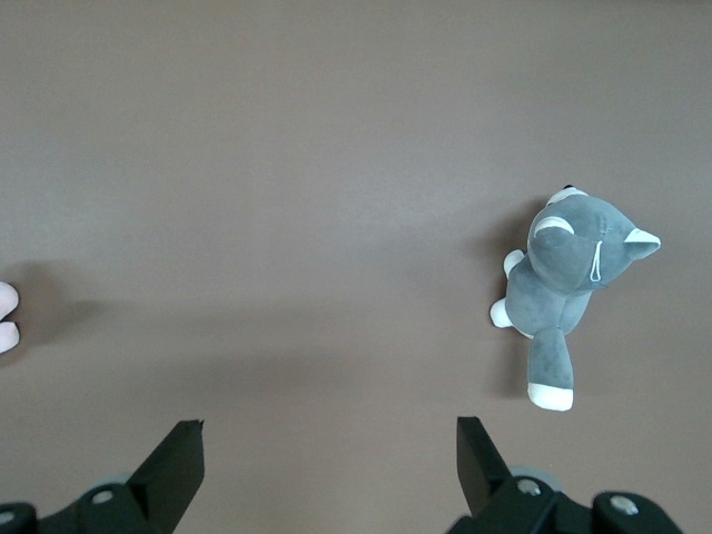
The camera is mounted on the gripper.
- camera range to the surface at <244, 473>: 63 centimeters.
- dist the surface at <21, 107> to the surface at <293, 287>: 45 centimeters.
- the surface at <652, 195> camera depth: 62 centimeters.
- the surface at <193, 156> camera range: 60 centimeters.
- the surface at <363, 504> observed depth: 63 centimeters.
- depth to the surface at <293, 287>: 61 centimeters.
